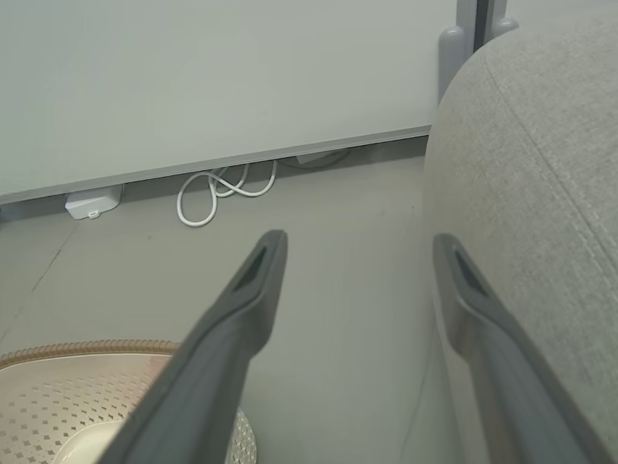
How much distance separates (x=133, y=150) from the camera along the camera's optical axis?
0.69 meters

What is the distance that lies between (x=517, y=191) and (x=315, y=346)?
14.80 inches

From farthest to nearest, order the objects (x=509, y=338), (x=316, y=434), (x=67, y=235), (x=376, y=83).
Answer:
1. (x=67, y=235)
2. (x=376, y=83)
3. (x=316, y=434)
4. (x=509, y=338)

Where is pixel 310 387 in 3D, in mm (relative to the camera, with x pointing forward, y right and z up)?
(458, 2, -189)

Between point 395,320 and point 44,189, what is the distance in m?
0.70

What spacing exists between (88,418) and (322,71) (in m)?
0.55

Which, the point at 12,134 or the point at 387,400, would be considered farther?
the point at 12,134

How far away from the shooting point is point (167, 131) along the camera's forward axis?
663 mm

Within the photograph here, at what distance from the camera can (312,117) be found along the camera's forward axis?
0.63 m

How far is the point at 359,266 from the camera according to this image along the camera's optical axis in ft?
1.84

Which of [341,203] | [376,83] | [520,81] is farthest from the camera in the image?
[341,203]

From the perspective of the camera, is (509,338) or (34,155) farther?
(34,155)

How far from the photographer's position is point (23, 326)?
2.079ft

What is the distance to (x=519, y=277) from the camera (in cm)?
15.5

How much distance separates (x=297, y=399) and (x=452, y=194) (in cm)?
32.9

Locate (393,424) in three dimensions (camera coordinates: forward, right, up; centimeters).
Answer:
(40.5, 9.3, -21.4)

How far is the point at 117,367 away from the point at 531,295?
1.270 ft

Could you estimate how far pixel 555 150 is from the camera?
159mm

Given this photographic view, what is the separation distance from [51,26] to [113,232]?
35.1cm

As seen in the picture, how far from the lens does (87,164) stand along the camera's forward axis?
0.72 m

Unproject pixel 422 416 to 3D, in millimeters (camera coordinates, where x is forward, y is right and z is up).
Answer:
(402, 126, -206)

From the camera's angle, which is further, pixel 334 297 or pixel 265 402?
pixel 334 297

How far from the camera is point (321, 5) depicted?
1.655 ft
